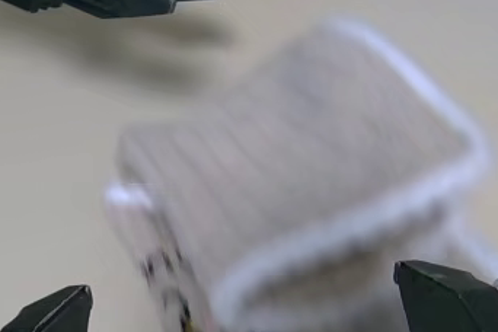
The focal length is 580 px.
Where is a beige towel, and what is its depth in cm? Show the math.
Position in the image: (268, 211)
Endpoints: (165, 326), (458, 212)
Span in the image = sqrt((458 - 165)**2 + (326 - 212)**2) = 314 px
True span ~ 13.3 cm
Distance = focal length * true span / span in the image = 580 * 13.3 / 314 = 24.6 cm
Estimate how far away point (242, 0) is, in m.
0.363
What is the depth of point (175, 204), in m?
0.254
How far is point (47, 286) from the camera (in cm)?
24.3
